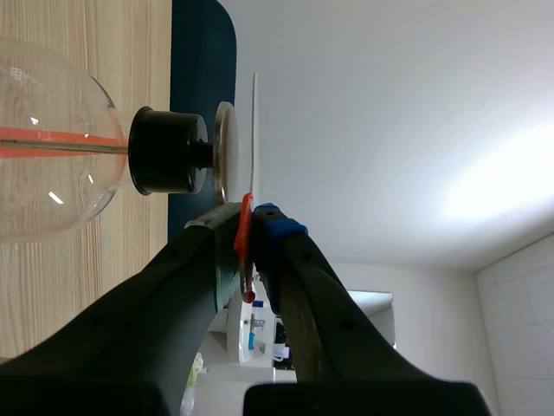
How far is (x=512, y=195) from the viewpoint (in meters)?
1.484

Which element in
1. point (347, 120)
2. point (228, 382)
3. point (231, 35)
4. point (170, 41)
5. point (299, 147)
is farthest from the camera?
point (228, 382)

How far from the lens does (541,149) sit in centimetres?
122.2

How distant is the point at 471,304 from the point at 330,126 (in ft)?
5.815

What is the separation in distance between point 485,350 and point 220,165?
255.7cm

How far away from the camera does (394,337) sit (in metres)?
2.187

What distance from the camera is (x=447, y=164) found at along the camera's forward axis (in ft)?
4.398

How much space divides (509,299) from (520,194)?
2.790 feet

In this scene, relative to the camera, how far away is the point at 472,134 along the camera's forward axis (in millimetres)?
1191

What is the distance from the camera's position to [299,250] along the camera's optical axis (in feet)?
0.304

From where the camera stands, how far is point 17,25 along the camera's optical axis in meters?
0.220

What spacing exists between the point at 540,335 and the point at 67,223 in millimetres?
2258

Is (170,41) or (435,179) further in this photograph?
(435,179)

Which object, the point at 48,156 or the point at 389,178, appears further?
the point at 389,178

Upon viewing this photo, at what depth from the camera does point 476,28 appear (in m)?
0.864

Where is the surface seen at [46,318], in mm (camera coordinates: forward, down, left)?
(263, 89, 186)

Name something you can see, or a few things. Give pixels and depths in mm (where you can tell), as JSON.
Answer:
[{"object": "disc", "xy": [255, 130]}, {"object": "metal plate", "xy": [223, 152], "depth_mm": 144}]

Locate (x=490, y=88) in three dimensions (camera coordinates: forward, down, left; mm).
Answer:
(1019, -357, -636)
